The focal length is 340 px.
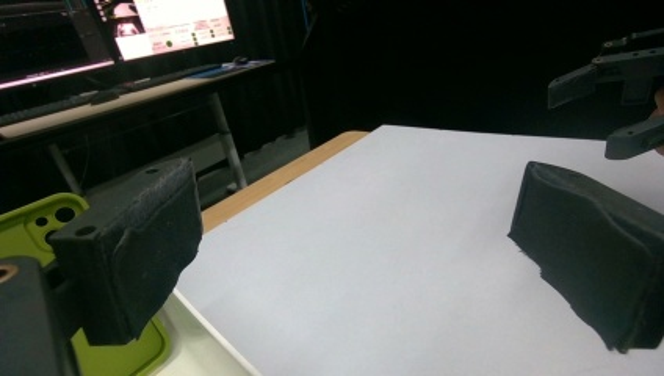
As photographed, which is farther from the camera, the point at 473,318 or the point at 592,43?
the point at 592,43

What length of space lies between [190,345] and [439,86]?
3.997 ft

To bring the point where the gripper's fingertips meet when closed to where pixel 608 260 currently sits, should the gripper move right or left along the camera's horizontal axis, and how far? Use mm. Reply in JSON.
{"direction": "right", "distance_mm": 44}

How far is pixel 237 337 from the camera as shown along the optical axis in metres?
0.29

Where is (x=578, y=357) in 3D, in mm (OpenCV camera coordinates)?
(166, 114, 227)

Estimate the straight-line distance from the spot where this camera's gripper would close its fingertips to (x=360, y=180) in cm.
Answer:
40.2

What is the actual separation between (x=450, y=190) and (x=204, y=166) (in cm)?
168.4

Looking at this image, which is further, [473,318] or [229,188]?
[229,188]

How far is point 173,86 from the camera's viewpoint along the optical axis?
1.29 meters

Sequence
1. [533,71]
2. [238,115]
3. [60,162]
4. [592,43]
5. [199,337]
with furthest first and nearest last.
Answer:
[238,115], [60,162], [533,71], [592,43], [199,337]

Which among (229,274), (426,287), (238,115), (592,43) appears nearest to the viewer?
(426,287)

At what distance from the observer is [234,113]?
92.54 inches

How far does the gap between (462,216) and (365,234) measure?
0.372ft

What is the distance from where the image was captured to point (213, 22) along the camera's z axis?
1703 millimetres

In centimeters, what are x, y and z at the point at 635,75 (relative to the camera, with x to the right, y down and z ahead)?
(24.6, -9.1, 27.4)

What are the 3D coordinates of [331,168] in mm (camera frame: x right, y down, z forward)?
(-1, -33, 567)

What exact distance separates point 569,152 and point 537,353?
358 mm

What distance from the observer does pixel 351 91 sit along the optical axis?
159.0 centimetres

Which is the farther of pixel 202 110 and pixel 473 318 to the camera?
pixel 202 110

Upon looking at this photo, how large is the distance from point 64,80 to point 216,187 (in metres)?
0.97

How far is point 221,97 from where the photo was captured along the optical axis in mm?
2259

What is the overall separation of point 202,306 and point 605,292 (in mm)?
331

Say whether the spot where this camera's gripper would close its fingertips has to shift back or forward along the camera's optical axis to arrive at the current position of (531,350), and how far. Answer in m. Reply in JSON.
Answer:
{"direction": "forward", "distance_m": 0.125}

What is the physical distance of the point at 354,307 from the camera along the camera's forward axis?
0.973ft

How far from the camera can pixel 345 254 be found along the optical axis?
0.36 meters

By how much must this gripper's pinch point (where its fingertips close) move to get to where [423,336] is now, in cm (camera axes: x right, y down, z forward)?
(6.1, 11.2, 14.9)

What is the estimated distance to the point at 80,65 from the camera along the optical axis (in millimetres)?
1367
